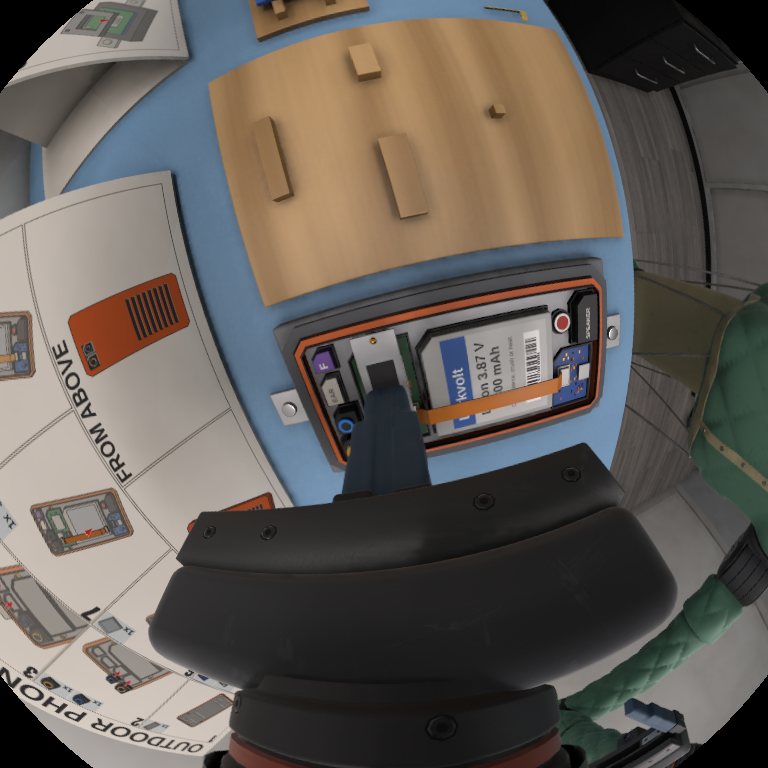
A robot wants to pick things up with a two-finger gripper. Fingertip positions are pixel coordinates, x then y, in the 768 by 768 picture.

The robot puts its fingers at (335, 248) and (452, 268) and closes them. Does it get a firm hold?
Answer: No

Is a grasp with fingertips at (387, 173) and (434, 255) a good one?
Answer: No

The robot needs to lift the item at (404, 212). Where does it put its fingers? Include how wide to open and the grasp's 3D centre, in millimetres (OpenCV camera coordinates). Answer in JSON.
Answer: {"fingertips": [[366, 185], [438, 170]], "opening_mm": 37, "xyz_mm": [9, -102, 117]}

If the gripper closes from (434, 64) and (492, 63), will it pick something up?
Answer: No

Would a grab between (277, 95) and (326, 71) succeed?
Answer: No

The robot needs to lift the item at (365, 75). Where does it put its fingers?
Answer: [[332, 72], [396, 58]]

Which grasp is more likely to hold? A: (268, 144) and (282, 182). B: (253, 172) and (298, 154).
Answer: B

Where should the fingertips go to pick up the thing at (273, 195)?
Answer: [[246, 171], [304, 147]]

